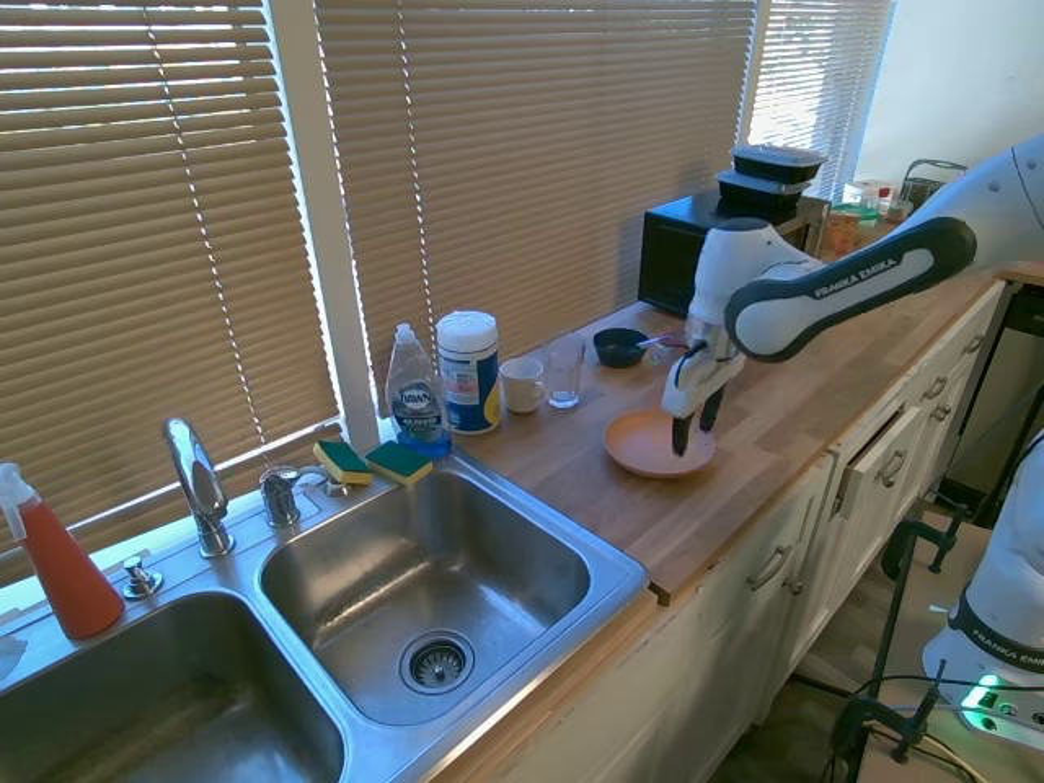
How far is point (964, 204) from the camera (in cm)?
63.7
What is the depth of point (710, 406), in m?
1.021
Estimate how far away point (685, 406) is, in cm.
88.8
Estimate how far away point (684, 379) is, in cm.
87.0
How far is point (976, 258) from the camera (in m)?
0.641
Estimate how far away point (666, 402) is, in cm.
89.7
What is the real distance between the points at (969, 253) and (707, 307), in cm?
30.1
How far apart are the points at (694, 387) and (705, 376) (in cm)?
3.7
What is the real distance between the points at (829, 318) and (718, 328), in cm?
17.5
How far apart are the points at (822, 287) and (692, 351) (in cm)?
20.5
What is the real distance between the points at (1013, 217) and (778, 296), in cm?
21.9
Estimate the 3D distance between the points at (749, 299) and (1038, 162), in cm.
28.1
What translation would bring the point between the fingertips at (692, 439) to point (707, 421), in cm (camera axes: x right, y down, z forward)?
2.7, -2.7, 1.6
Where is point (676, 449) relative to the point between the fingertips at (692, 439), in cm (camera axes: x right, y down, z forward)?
-3.4, 1.2, -3.5
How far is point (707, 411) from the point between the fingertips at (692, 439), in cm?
5.1
